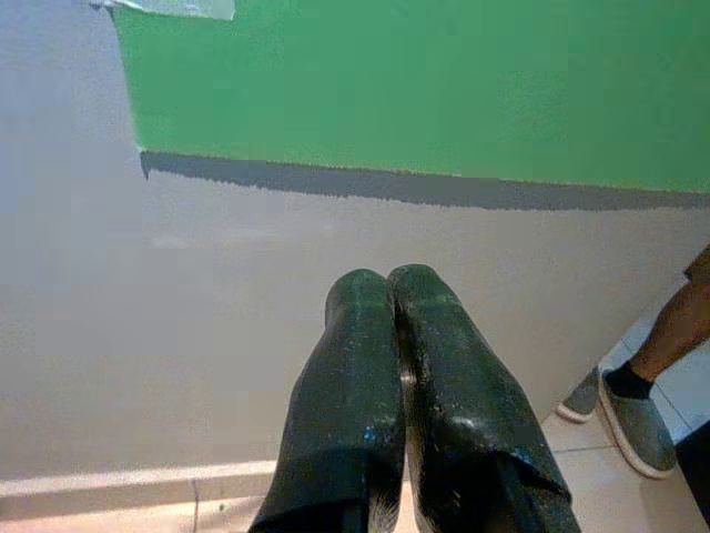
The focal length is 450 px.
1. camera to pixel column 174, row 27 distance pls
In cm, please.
28.1 centimetres.
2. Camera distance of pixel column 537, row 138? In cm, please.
I'd say 36.4 centimetres.
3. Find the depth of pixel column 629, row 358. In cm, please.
Estimated at 94.0 centimetres.
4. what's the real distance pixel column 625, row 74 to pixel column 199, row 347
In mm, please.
About 462 millimetres apart.
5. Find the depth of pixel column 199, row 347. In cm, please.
Somewhere near 48.3 centimetres.
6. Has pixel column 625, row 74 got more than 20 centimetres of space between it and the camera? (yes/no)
Yes
